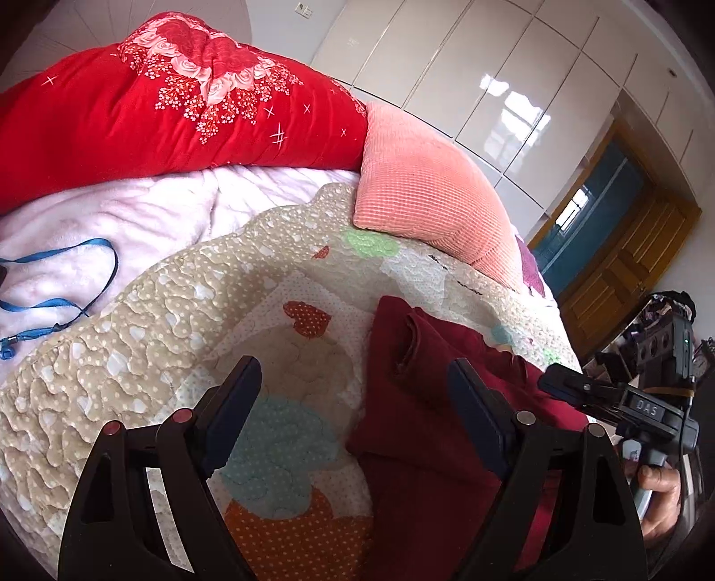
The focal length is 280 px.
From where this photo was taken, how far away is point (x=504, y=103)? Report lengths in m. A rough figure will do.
1.35 meters.
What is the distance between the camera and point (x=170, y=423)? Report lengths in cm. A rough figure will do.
6 centimeters.
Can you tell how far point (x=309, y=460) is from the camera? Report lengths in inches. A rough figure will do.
6 inches.
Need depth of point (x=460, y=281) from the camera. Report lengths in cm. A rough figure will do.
45 centimeters.
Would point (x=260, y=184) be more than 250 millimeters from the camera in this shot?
Yes.
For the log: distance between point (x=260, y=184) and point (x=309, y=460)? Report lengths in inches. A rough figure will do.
16 inches.
